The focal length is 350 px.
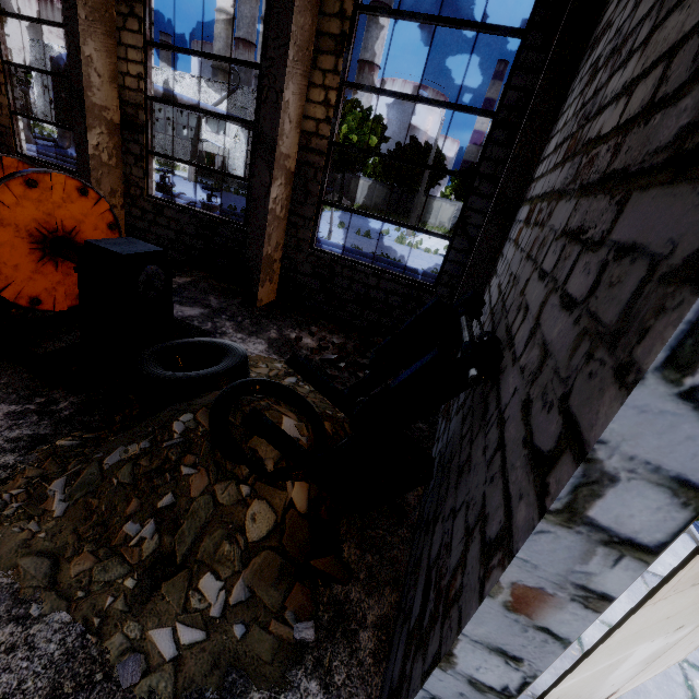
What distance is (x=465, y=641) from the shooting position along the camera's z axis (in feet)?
4.50

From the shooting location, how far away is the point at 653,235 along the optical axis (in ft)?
3.45

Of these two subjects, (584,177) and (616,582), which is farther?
(584,177)

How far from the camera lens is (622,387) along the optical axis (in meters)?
0.92

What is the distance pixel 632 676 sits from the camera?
2.16 meters

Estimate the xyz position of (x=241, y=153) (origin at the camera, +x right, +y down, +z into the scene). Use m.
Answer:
(-9.82, -17.89, 31.89)

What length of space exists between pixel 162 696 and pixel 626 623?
2.56m

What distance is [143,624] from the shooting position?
2.38 meters

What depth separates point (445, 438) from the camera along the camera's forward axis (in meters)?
3.89

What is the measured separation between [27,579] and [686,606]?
149 inches

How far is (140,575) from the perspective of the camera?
2631mm

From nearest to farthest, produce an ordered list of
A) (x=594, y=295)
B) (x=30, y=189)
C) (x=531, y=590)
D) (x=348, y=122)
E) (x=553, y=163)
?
(x=531, y=590)
(x=594, y=295)
(x=553, y=163)
(x=30, y=189)
(x=348, y=122)

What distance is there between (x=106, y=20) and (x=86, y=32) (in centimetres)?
56

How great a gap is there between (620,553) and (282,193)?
739 cm

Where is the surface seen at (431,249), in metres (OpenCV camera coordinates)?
(6.21, -7.52, 26.31)

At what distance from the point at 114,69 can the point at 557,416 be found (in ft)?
35.2

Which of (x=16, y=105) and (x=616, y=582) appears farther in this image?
(x=16, y=105)

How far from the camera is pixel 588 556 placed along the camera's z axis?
3.50ft

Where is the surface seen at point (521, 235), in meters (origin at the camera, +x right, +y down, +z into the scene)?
(1.96, -1.30, 3.98)

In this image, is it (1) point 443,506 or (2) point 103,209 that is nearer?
(1) point 443,506

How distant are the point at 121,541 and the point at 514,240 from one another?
510 centimetres

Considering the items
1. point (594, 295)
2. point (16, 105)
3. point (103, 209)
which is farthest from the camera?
point (16, 105)

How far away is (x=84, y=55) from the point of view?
704 centimetres
